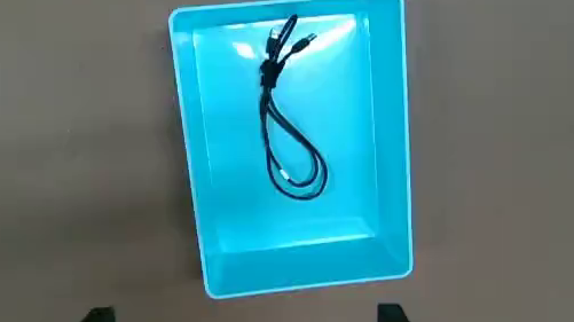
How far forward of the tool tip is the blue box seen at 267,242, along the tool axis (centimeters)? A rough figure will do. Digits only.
43
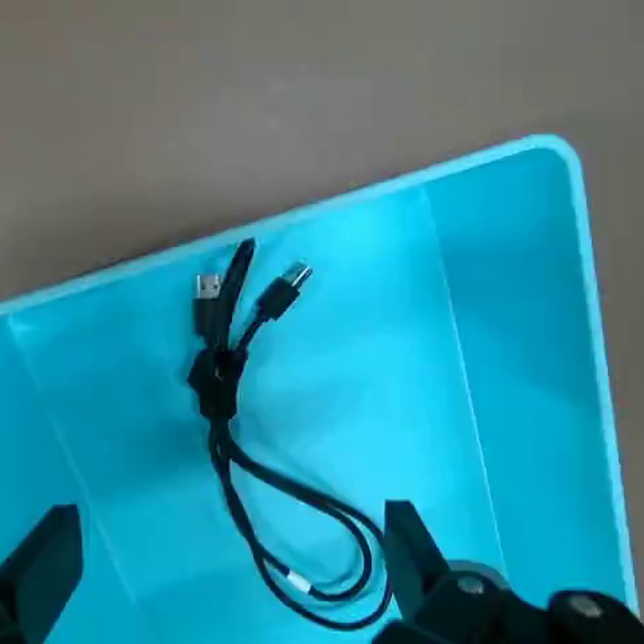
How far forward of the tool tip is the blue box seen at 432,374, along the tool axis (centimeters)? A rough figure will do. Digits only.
13
